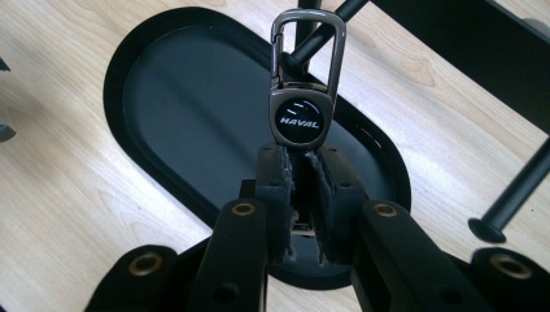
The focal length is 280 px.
Operator: What depth would a depth sensor at the camera report for pixel 321,233 in cm?
Robot: Its depth is about 9 cm.
Operator: depth of pixel 426,222
I need it in cm.
Robot: Looks like 26 cm.
Operator: How far back from the lens is pixel 516,207 in cm?
Robot: I'd say 7 cm.
Operator: Distance of pixel 209,155 from the lens in cm?
Robot: Somewhere near 27 cm.
Operator: What distance is there between pixel 308,290 and pixel 516,207 in cm?
Robot: About 22 cm.
Operator: please estimate depth for pixel 213,68
I need it in cm.
Robot: About 27 cm from the camera.
